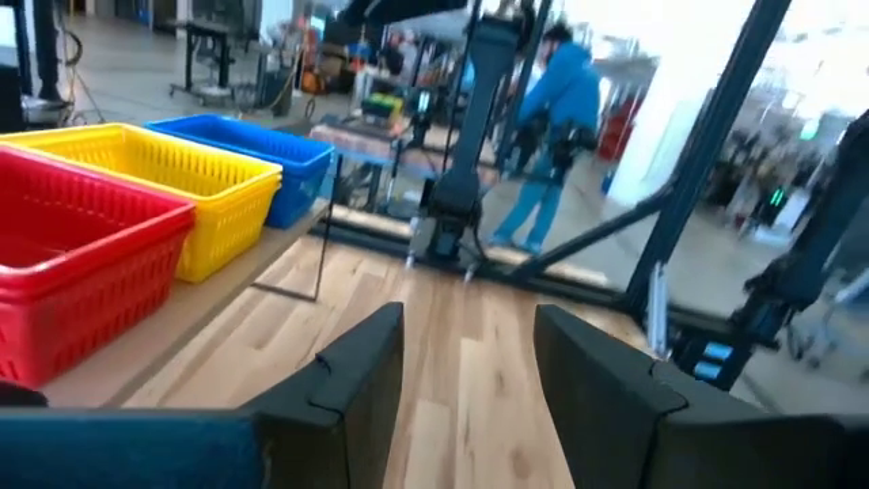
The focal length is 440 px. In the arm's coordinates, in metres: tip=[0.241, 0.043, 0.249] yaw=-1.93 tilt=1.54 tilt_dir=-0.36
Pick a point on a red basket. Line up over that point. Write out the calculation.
Red basket: pixel (101, 224)
Going straight down, the gripper lands: below the image
Error right in the image ≈ -0.211 m
Error up in the image ≈ 0.162 m
Image right, in the arm's axes = (cos(yaw), sin(yaw)) = (cos(-1.93), sin(-1.93)) = (-0.352, -0.936)
Image up, in the arm's axes = (-sin(yaw), cos(yaw)) = (0.936, -0.352)
Move = error right * image right + error up * image up = -0.211 * (-0.352, -0.936) + 0.162 * (0.936, -0.352) = (0.226, 0.140) m
Goal = tip + move = (0.241, 0.043) + (0.226, 0.140) = (0.467, 0.183) m
Length of the move = sqrt(0.226^2 + 0.140^2) = 0.266 m
Already lined up (within 0.02 m)? 0.266 >= 0.02, so no
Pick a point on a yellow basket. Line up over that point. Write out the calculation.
Yellow basket: pixel (110, 155)
Going straight down, the gripper lands: below the image
Error right in the image ≈ -0.281 m
Error up in the image ≈ 0.275 m
Image right, in the arm's axes = (cos(yaw), sin(yaw)) = (cos(-1.93), sin(-1.93)) = (-0.352, -0.936)
Image up, in the arm's axes = (-sin(yaw), cos(yaw)) = (0.936, -0.352)
Move = error right * image right + error up * image up = -0.281 * (-0.352, -0.936) + 0.275 * (0.936, -0.352) = (0.356, 0.166) m
Goal = tip + move = (0.241, 0.043) + (0.356, 0.166) = (0.597, 0.209) m
Length of the move = sqrt(0.356^2 + 0.166^2) = 0.393 m
Already lined up (within 0.02 m)? 0.393 >= 0.02, so no
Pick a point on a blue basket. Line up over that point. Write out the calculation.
Blue basket: pixel (296, 192)
Going straight down, the gripper lands: below the image
Error right in the image ≈ -0.132 m
Error up in the image ≈ 0.309 m
Image right, in the arm's axes = (cos(yaw), sin(yaw)) = (cos(-1.93), sin(-1.93)) = (-0.352, -0.936)
Image up, in the arm's axes = (-sin(yaw), cos(yaw)) = (0.936, -0.352)
Move = error right * image right + error up * image up = -0.132 * (-0.352, -0.936) + 0.309 * (0.936, -0.352) = (0.336, 0.015) m
Goal = tip + move = (0.241, 0.043) + (0.336, 0.015) = (0.577, 0.058) m
Length of the move = sqrt(0.336^2 + 0.015^2) = 0.336 m
Already lined up (within 0.02 m)? 0.336 >= 0.02, so no
